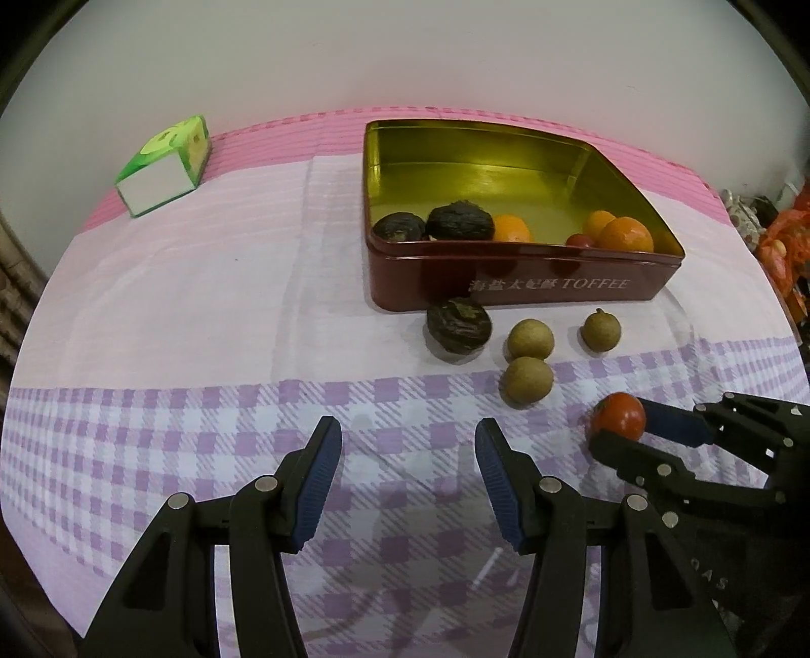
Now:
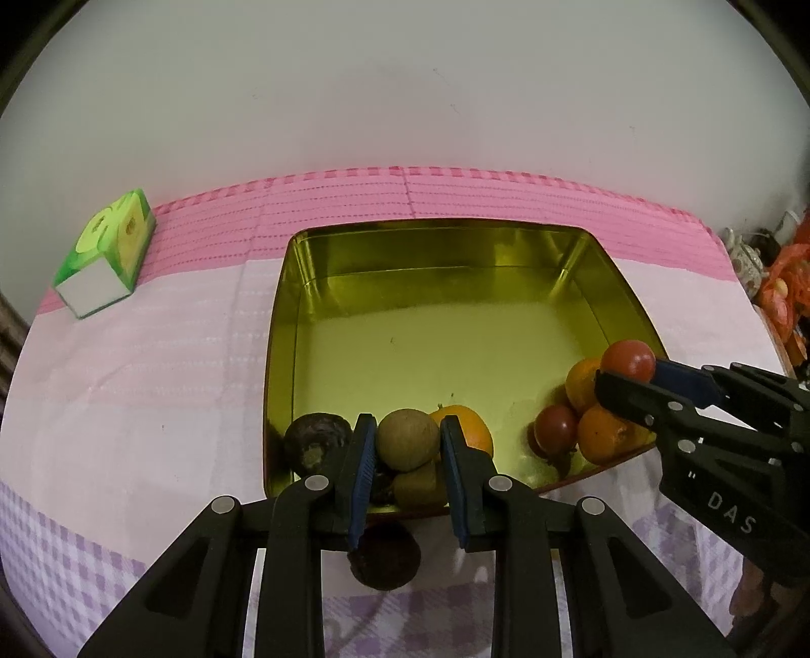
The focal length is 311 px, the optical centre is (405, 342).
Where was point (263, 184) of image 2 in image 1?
[317, 116]
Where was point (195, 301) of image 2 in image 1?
[269, 182]
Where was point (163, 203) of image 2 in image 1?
[217, 134]
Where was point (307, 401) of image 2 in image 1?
hidden
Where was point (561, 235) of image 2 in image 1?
[569, 146]
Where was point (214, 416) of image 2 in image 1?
[293, 244]
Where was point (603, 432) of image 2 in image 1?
[613, 237]
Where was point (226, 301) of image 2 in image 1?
[300, 179]
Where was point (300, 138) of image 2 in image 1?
[352, 80]
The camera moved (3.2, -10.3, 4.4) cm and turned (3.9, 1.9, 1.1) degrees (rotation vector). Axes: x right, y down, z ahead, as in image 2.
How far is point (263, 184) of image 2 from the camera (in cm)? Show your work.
Same point in image 1: (317, 116)
Lens distortion: too large to triangulate
Depth ≈ 31.3 cm
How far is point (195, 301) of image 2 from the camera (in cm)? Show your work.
Same point in image 1: (269, 182)
Lens distortion: too large to triangulate
Depth ≈ 21.7 cm
